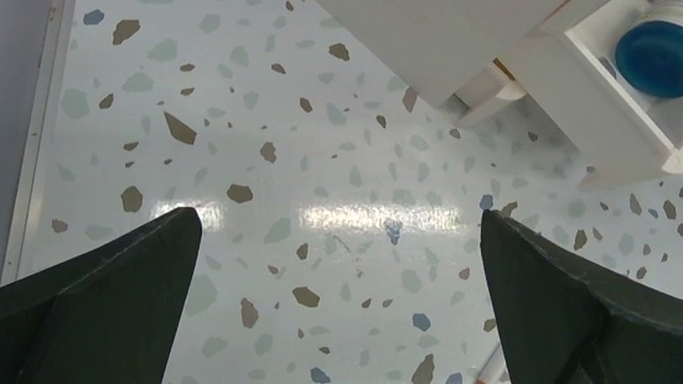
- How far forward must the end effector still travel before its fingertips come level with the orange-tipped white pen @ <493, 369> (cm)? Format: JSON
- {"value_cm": 3.4}
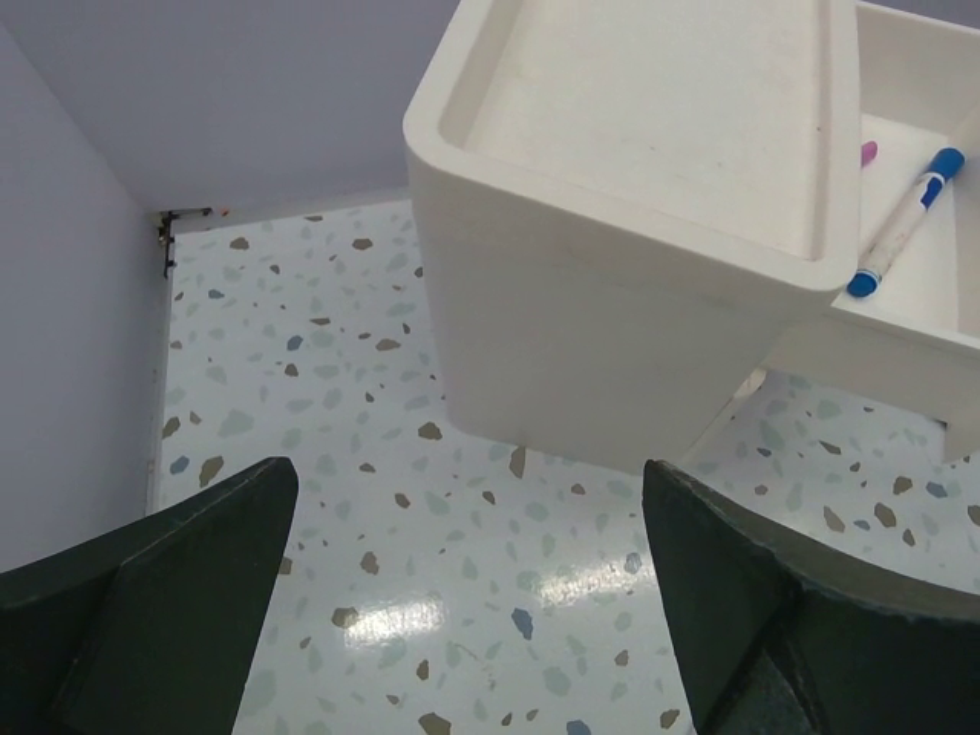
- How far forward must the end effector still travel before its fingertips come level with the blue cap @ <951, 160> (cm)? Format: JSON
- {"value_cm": 27.5}
